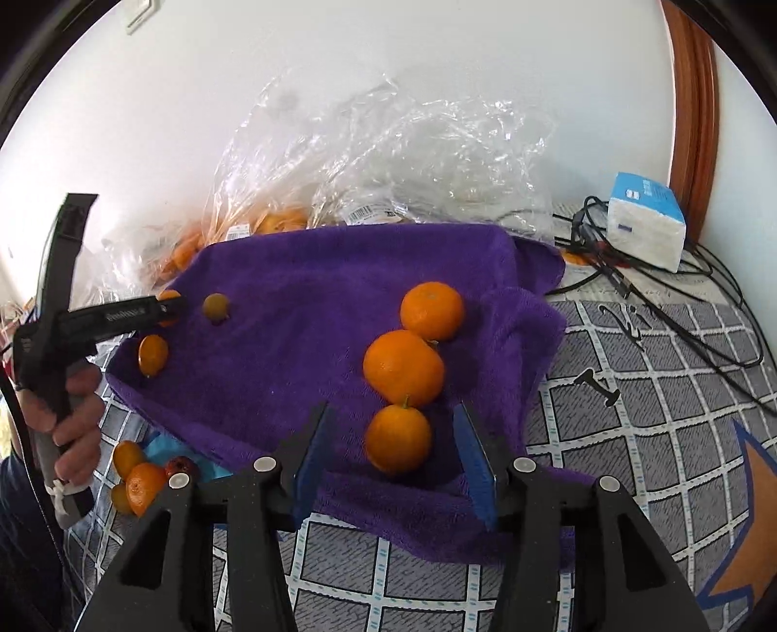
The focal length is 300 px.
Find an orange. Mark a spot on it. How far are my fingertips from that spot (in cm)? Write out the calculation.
Where the fingertips would meet: at (396, 413), depth ≈ 12.9 cm
Orange: at (398, 439), depth ≈ 12.2 cm
Forward = object depth - fingertip depth = 12.2 - 12.9 = -0.7 cm
Right of the fingertips ≈ 0.1 cm
Down from the fingertips ≈ 1.0 cm
Total distance = √(forward² + right² + down²) = √((-0.7)² + 0.1² + 1.0²) = 1.2 cm
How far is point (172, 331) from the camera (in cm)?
24.4
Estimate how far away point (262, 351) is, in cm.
20.9
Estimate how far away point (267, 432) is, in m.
0.162
